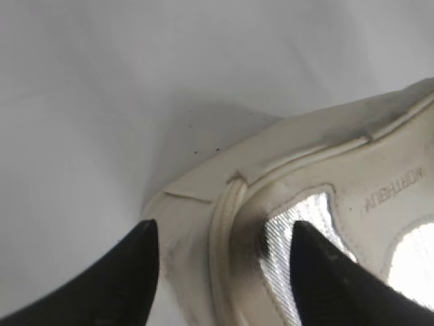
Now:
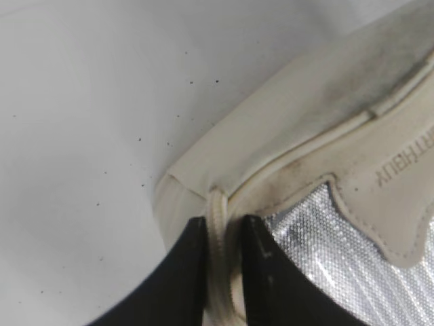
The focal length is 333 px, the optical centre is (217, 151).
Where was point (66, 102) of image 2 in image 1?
[80, 182]
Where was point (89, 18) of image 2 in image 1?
[102, 105]
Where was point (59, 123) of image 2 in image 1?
[74, 202]
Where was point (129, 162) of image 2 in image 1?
hidden
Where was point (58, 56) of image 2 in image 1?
[73, 140]
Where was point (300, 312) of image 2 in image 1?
on the gripper
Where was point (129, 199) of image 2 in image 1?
hidden
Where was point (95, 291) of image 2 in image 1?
out of view
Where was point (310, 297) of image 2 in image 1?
on the gripper
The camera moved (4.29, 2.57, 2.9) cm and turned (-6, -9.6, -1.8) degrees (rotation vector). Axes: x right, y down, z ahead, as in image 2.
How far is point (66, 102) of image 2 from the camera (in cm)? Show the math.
In image 1: (80, 182)
Lens distortion: small
Corrected for the turn = (80, 182) rotated by (6, 9.6, 1.8) degrees = (142, 143)
Shift in x = 142 - 66 = 76 px
Pixels from centre = 142 - 217 = -75 px
Depth = (focal length * move right - pixels from centre * move ahead) / shift = (333 * 4.29 - (-75) * 2.9) / 76 = (1428.57 - (-217.5)) / 76 = 1646.07 / 76 = 21.7 cm
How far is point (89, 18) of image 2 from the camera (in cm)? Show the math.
In image 1: (102, 105)
Lens distortion: small
Corrected for the turn = (102, 105) rotated by (6, 9.6, 1.8) degrees = (162, 69)
Shift in x = 162 - 89 = 73 px
Pixels from centre = 162 - 217 = -55 px
Depth = (focal length * move right - pixels from centre * move ahead) / shift = (333 * 4.29 - (-55) * 2.9) / 73 = (1428.57 - (-159.5)) / 73 = 1588.07 / 73 = 21.8 cm
